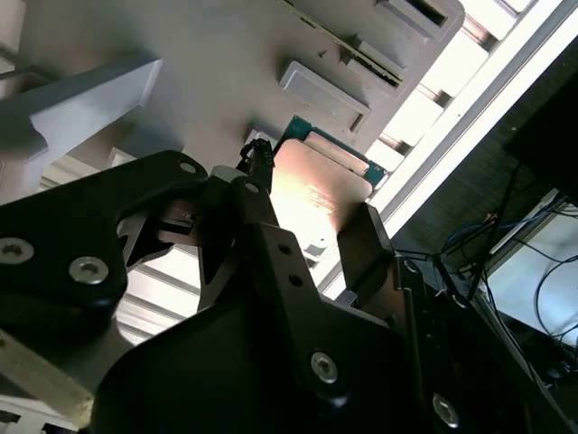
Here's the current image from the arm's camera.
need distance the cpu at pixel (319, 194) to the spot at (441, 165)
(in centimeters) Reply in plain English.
Straight line: 14.5 cm.
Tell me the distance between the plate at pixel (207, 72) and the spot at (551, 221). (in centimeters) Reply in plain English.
The distance is about 123.8 cm.
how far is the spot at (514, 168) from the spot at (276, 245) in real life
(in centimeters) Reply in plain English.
About 130.4 cm.
